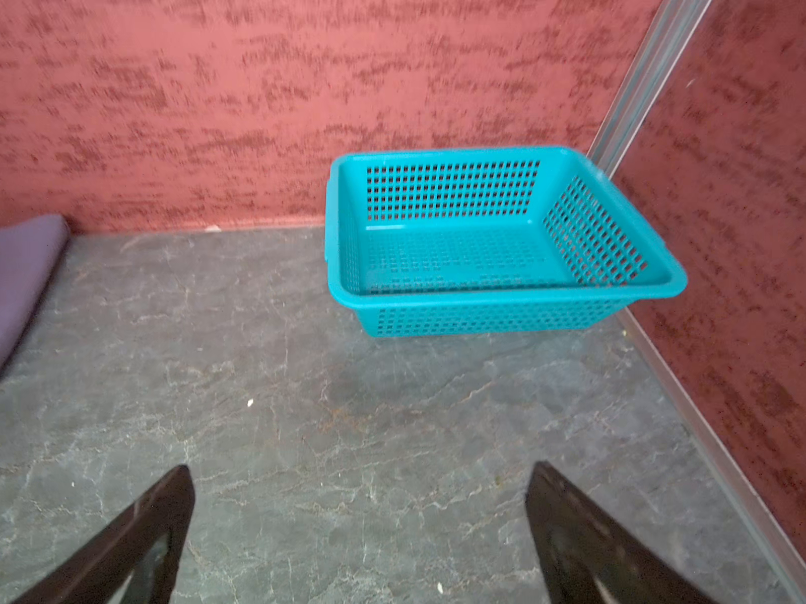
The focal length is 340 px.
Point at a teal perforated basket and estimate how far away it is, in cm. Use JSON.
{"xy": [473, 240], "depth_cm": 52.0}
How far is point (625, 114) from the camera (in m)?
0.46
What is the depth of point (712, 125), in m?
0.38
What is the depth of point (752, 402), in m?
0.35
